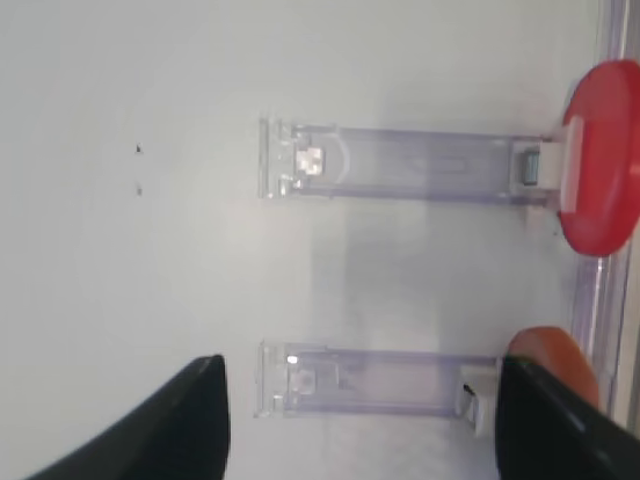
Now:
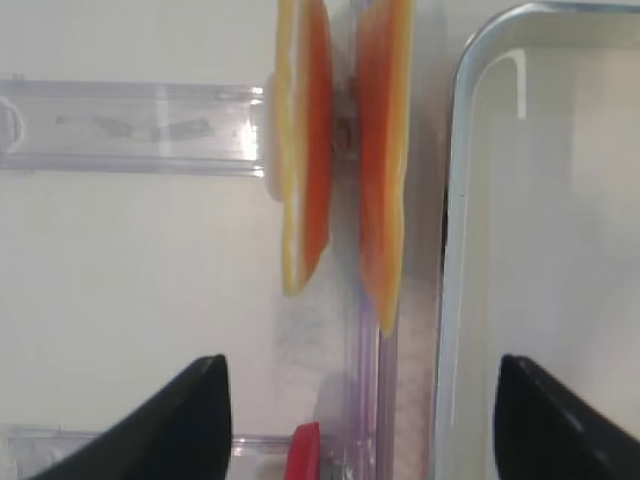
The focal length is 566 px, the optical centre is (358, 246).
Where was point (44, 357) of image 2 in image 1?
[330, 56]
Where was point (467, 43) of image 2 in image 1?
out of view
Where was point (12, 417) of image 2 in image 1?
[294, 114]
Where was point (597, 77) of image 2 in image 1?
out of view
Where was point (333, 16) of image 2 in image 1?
out of view
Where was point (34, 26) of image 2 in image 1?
out of view
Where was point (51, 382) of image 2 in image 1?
[334, 80]
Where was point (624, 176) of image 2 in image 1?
out of view
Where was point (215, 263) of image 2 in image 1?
out of view
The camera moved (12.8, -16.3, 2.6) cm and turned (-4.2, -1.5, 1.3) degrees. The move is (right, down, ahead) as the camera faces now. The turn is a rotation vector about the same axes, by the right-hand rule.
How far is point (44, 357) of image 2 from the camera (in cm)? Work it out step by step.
Match in image 1: (330, 56)
Lens distortion: small
Without the rotation = (330, 56) rotated by (4.2, 1.5, -1.3) degrees = (339, 9)
Parallax in y = 9 - 357 = -348 px
Pixels from centre = 9 - 246 = -237 px
Depth = (focal length · move down - pixels from centre · move ahead) / parallax = (566 · (-16.3) - (-237) · 2.6) / (-348) = (-9225.8 - (-616.2)) / (-348) = -8609.6 / (-348) = 24.7 cm
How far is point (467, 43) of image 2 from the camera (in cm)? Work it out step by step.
Match in image 1: out of view, so can't triangulate
Depth ≈ 21.7 cm
